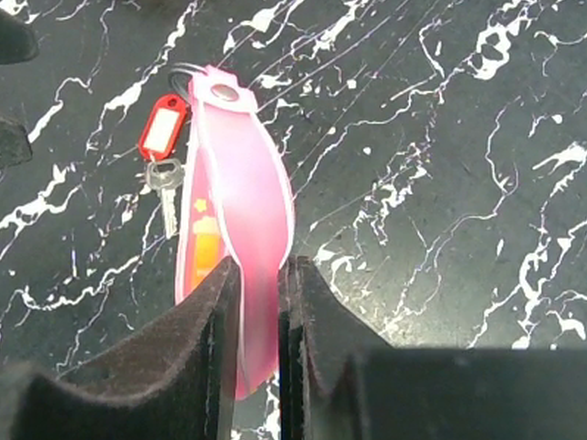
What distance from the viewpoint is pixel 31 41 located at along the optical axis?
245mm

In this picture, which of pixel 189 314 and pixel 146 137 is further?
pixel 146 137

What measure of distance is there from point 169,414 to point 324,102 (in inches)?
13.51

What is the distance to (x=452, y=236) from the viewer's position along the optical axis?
36.1 cm

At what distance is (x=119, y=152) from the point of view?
0.388 metres

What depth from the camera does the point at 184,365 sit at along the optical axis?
0.246 feet

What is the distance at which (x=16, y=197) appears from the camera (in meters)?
0.386

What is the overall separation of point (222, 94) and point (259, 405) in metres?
0.237

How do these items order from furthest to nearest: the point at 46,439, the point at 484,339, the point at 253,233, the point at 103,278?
the point at 103,278, the point at 484,339, the point at 253,233, the point at 46,439

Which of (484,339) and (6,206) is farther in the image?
(6,206)

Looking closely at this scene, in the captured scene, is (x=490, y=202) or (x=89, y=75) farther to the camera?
(x=89, y=75)

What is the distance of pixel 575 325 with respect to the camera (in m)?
0.344

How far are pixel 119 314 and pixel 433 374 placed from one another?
0.353 meters

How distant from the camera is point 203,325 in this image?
0.309 ft

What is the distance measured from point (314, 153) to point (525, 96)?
14.5 cm

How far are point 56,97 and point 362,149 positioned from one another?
0.709 feet

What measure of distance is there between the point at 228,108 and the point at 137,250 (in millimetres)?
236

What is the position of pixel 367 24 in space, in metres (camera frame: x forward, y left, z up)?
(0.399, -0.051, 0.137)

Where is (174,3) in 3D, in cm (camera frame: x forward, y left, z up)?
(41.2, 8.6, 15.6)

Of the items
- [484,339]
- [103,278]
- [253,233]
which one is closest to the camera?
[253,233]

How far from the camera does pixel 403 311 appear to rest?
13.89 inches

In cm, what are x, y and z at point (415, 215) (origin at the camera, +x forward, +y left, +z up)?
(36.6, -7.7, 0.3)

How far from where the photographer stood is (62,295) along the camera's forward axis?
14.50 inches
